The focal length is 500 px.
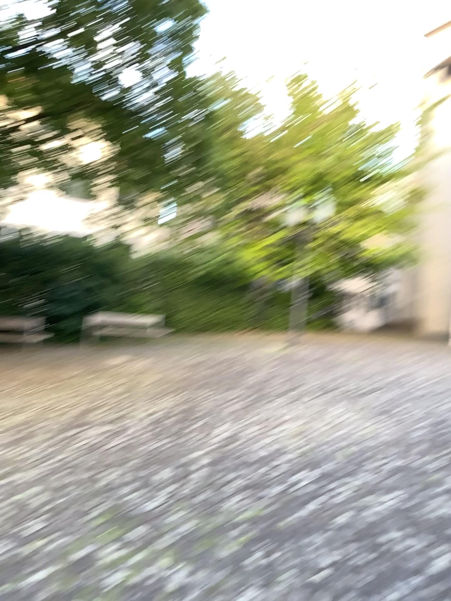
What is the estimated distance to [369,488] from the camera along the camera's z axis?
11.2 feet

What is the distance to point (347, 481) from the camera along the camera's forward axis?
139 inches

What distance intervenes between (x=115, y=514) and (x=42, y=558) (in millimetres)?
561

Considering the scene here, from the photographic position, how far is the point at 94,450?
4133mm

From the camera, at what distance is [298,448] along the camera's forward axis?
4270 millimetres

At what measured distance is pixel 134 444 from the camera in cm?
434

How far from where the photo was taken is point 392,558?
2.50 metres

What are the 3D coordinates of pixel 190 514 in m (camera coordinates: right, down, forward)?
(-0.20, 1.31, 2.97)

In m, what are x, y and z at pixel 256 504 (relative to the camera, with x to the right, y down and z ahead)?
(0.20, 1.32, 3.11)

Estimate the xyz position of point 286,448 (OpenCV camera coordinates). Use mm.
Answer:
(530, 1322, 4266)

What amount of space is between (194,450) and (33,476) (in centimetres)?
128

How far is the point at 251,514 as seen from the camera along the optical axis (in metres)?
2.98

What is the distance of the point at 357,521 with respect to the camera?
9.53 feet

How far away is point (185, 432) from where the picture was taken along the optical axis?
472cm
